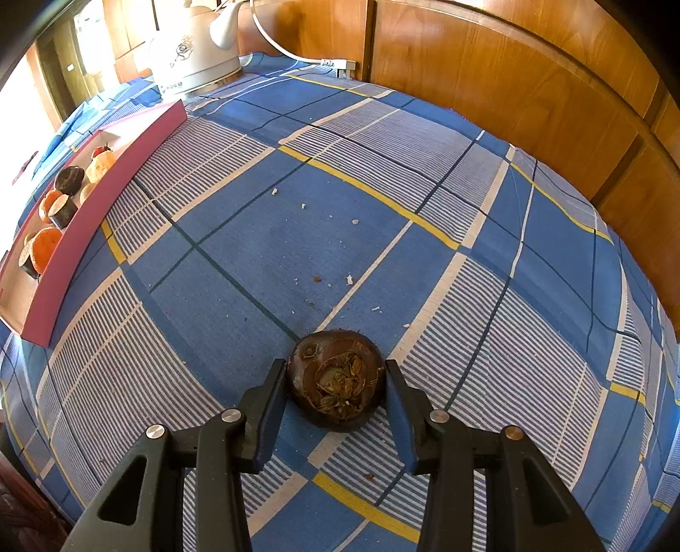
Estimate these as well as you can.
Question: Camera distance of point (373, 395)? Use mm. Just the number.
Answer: 101

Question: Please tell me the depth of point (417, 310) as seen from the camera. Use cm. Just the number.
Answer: 13.4

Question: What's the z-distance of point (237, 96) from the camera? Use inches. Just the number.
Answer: 9.6

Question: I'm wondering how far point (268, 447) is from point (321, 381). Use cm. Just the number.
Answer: 3.5

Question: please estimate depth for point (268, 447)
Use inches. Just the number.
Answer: 2.9

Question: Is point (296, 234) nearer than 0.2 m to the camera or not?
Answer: yes

